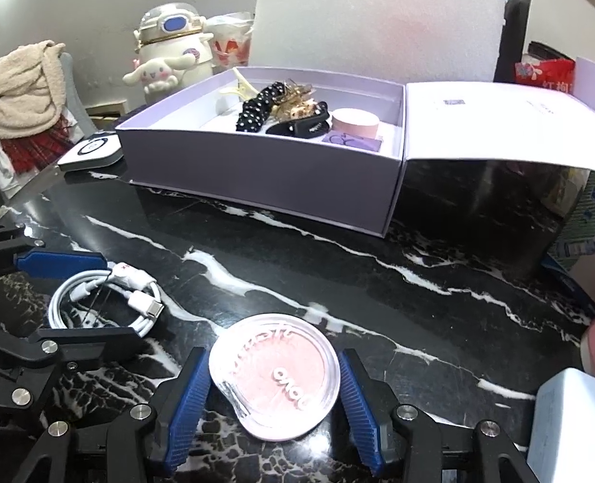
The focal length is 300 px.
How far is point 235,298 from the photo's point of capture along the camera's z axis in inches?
6.06

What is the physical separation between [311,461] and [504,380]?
0.112 m

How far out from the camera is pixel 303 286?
0.529 feet

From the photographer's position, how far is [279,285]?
0.530 feet

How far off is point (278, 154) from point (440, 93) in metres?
0.187

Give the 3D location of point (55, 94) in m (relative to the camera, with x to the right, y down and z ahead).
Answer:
(-0.727, -0.495, 0.601)

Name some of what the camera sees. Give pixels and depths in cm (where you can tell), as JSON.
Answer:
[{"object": "cable", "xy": [60, 299]}, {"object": "round pink makeup compact", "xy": [276, 381], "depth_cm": 10.7}]

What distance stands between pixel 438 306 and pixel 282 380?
101 mm

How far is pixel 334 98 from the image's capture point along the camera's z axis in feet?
1.120

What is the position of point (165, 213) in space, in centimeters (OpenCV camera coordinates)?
(-9.9, -2.3, 20.7)

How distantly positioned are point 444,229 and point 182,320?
0.188m

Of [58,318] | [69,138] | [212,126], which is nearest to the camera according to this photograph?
[58,318]

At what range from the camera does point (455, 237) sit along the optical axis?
0.644 feet

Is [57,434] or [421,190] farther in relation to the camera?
[421,190]

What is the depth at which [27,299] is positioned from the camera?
0.143m

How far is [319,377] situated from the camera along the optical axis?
10.8 cm

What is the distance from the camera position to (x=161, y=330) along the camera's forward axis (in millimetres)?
137
